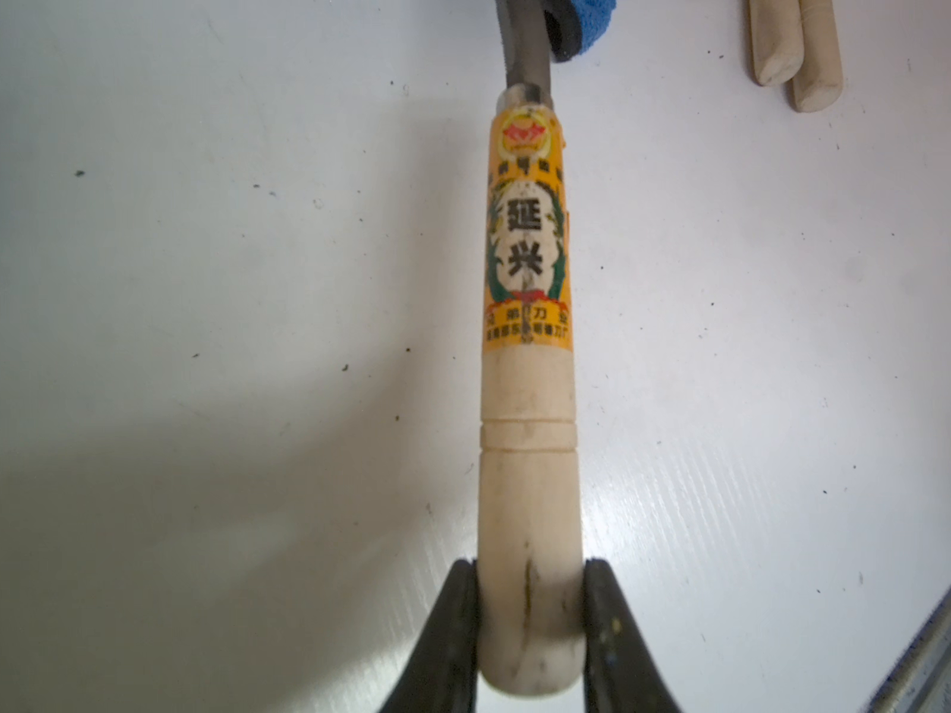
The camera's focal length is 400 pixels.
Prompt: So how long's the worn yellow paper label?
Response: Approximately 5.4 centimeters.

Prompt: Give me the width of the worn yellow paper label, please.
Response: I'd say 1.8 centimeters.

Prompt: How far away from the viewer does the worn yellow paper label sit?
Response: Roughly 8.8 centimeters from the viewpoint.

